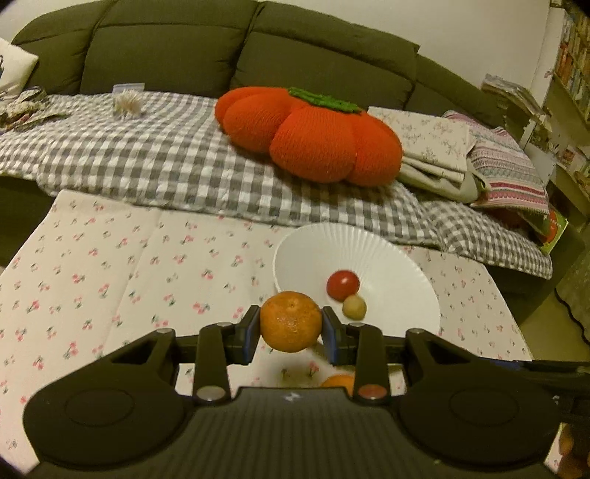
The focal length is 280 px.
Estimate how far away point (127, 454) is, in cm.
3.5
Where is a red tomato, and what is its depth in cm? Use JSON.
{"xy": [343, 285], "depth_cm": 30.3}
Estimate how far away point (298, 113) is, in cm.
38.0
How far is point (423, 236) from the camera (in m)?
0.441
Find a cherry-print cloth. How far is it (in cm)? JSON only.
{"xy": [105, 272], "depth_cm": 25.8}
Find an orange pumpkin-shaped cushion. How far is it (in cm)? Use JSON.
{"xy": [322, 138], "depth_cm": 36.6}
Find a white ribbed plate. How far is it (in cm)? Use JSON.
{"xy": [400, 296], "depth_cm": 33.0}
